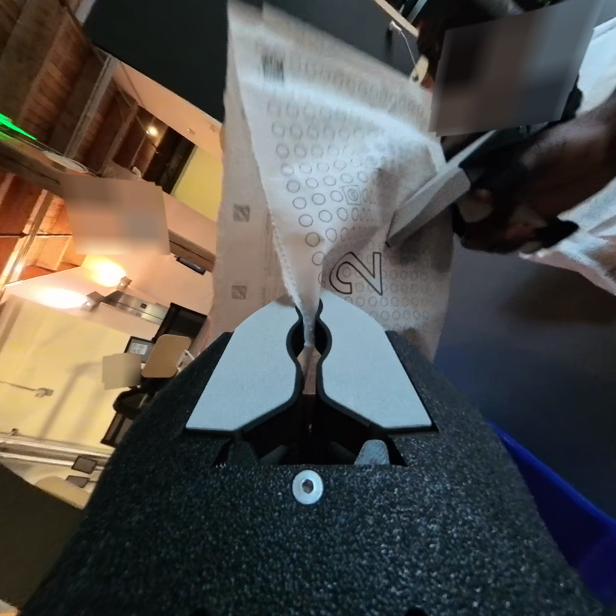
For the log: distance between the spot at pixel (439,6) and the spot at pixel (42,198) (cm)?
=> 521.8 centimeters.
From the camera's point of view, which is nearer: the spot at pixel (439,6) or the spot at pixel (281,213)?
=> The spot at pixel (281,213).
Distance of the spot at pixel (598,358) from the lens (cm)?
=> 22.0 centimeters.
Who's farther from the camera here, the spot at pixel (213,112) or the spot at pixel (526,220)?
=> The spot at pixel (213,112).
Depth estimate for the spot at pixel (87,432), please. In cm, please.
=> 441.9 centimeters.
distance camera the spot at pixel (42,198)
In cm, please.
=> 356.0 centimeters.
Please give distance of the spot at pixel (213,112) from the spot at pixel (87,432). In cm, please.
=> 593.4 centimeters.
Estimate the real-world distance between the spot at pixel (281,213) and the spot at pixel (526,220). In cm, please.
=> 18.4 centimeters.
